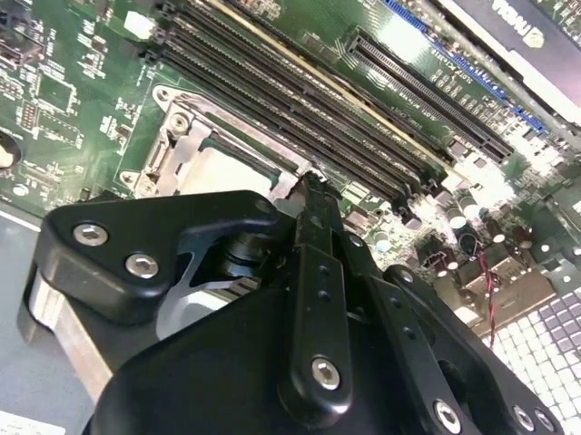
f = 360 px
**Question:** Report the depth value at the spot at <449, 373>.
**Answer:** The spot at <449, 373> sits about 9.1 centimetres away.

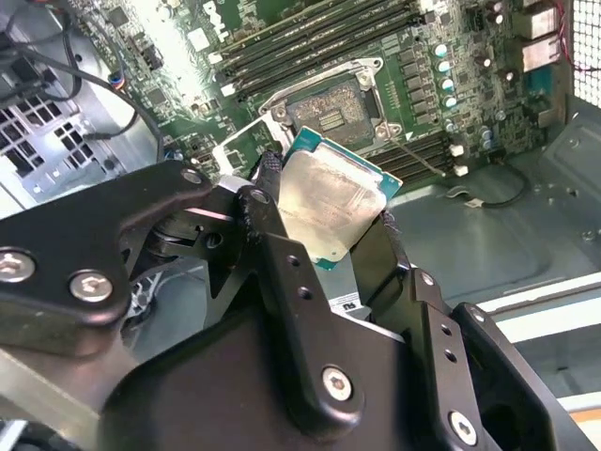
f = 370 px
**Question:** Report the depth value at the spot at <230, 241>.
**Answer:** The spot at <230, 241> sits about 10.8 centimetres away.

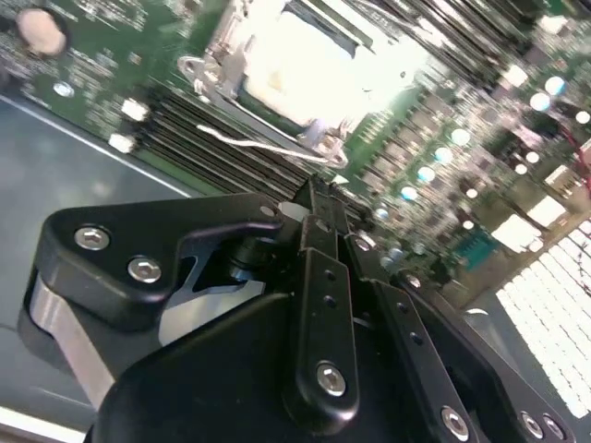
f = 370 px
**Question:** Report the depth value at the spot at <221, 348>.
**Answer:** The spot at <221, 348> sits about 6.6 centimetres away.

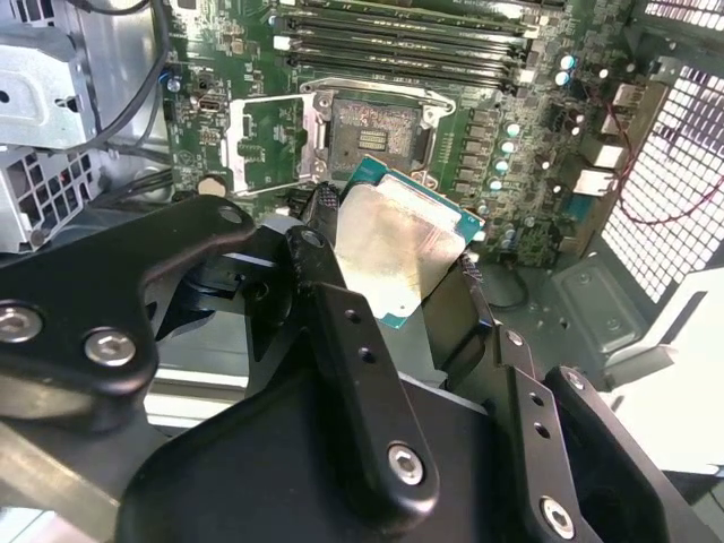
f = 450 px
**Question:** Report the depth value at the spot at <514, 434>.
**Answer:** The spot at <514, 434> sits about 8.0 centimetres away.

